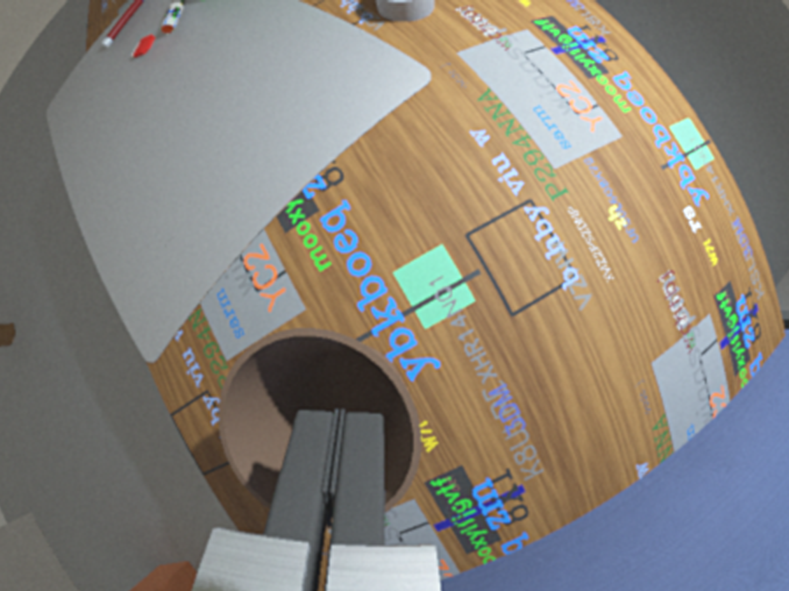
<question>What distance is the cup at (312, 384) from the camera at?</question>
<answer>0.217 meters.</answer>
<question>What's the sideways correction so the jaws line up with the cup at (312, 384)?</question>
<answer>0.028 meters left.</answer>
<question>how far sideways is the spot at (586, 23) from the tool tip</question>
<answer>0.197 meters right.</answer>
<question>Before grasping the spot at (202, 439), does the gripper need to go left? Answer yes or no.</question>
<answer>Yes.</answer>
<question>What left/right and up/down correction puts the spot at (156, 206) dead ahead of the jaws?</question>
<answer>0.177 meters left; 0.074 meters up.</answer>
